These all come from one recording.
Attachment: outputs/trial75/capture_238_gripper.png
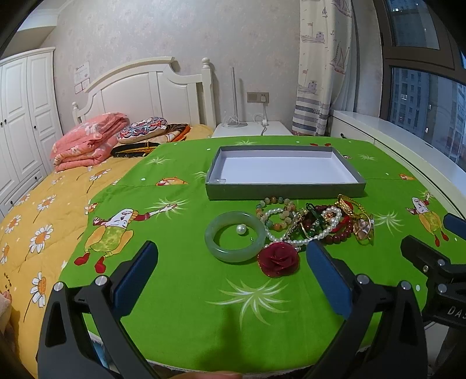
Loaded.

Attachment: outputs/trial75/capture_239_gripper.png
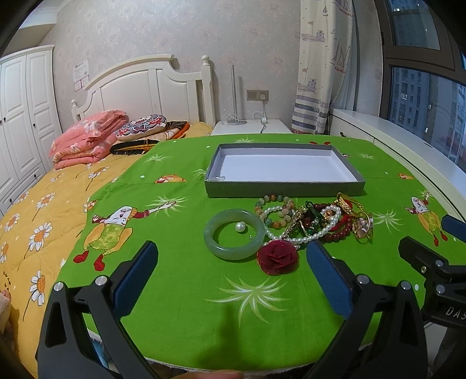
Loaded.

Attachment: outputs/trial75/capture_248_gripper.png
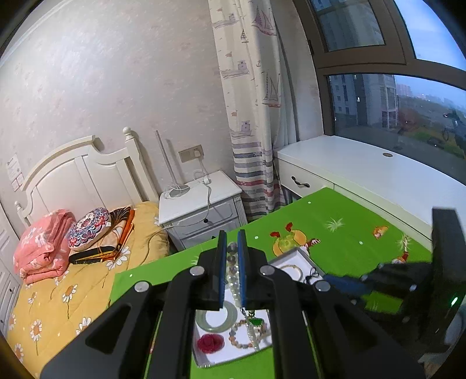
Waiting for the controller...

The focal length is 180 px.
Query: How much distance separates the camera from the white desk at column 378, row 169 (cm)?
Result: About 50.0cm.
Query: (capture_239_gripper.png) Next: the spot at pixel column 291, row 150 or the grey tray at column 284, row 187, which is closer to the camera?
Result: The grey tray at column 284, row 187.
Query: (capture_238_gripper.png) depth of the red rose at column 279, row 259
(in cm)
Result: About 17.9cm.
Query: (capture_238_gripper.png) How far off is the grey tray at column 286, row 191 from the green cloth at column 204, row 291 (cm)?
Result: About 19.4cm.
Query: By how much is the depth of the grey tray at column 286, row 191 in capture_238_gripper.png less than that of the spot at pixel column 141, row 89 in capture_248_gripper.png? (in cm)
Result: 68.8cm.
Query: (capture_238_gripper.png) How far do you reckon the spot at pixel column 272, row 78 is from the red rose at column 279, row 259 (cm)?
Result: About 140.7cm.
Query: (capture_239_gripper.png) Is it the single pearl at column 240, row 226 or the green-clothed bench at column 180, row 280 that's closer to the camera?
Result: The green-clothed bench.
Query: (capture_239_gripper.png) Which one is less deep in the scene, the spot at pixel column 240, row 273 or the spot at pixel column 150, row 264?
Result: The spot at pixel column 150, row 264.
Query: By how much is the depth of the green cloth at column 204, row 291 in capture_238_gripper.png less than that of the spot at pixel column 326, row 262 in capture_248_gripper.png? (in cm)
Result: 17.8cm.
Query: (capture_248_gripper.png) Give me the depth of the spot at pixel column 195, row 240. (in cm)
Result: About 108.1cm.
